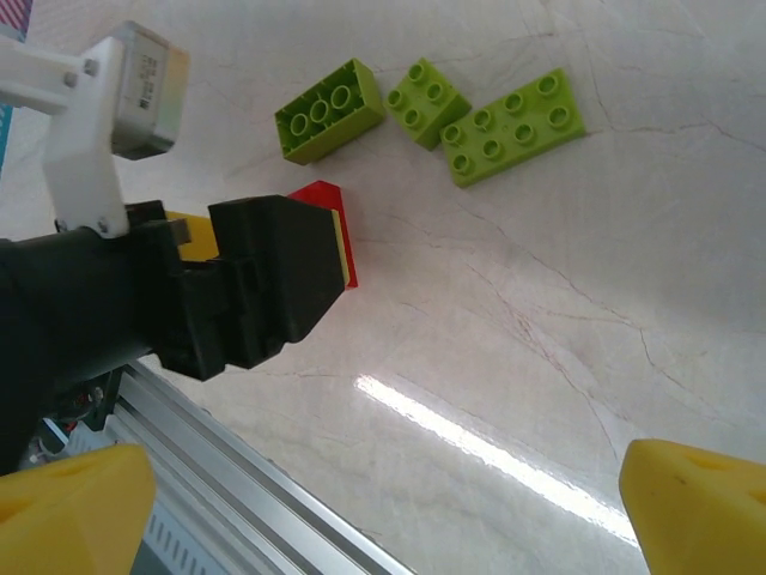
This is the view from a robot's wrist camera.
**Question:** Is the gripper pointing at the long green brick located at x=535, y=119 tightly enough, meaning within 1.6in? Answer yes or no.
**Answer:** no

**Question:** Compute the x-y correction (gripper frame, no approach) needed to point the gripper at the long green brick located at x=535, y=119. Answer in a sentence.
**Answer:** The in-plane displacement from the gripper axis to the long green brick located at x=535, y=119 amounts to 7.0cm to the right and 4.8cm up.

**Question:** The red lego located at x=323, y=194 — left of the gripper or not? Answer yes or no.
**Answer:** yes

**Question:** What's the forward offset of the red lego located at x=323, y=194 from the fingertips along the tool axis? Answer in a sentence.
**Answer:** Projected onto the approach axis, the distance from the fingertips to the red lego located at x=323, y=194 comes to 20.0cm.

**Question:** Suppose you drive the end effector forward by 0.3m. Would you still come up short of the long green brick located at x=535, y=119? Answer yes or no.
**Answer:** no

